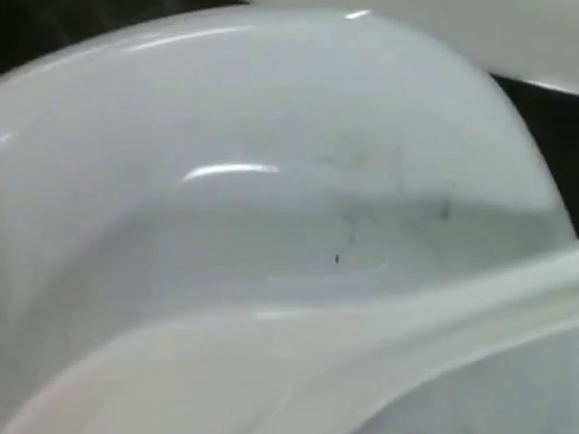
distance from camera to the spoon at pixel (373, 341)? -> Approximately 20.0 cm.
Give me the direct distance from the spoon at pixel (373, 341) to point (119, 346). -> Approximately 4.7 cm.
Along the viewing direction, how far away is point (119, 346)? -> Approximately 20.5 cm.
